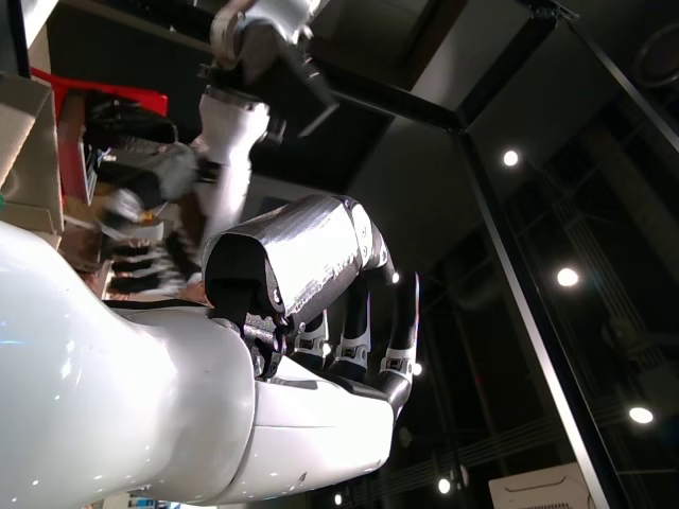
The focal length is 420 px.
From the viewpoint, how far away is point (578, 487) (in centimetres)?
293.0

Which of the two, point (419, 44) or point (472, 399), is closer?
point (419, 44)

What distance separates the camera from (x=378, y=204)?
12.874 feet

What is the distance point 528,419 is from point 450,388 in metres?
0.999

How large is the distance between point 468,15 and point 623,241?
1997mm

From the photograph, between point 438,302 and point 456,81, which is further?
point 438,302

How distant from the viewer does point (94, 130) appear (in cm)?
167.4

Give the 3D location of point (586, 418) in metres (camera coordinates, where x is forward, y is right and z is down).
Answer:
(0.608, 0.358, 0.239)

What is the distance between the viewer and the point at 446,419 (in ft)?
14.777

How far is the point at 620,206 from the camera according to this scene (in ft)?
10.289

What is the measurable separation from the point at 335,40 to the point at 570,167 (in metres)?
2.217

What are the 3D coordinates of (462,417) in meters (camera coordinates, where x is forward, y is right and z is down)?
(4.319, 1.245, 1.673)

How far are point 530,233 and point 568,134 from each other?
0.916 meters

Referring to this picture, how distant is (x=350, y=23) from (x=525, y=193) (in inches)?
89.01

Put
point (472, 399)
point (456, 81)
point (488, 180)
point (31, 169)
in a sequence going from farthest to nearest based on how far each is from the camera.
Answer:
1. point (472, 399)
2. point (456, 81)
3. point (488, 180)
4. point (31, 169)

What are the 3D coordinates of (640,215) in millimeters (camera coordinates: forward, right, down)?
(2995, 2157, -292)

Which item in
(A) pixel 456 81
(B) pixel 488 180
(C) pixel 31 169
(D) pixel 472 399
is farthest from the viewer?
(D) pixel 472 399

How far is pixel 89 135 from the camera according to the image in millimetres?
1690

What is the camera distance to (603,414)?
10.366 feet

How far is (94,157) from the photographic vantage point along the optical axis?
1.820 m

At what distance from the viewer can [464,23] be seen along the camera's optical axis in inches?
98.70

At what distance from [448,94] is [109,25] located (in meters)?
2.212
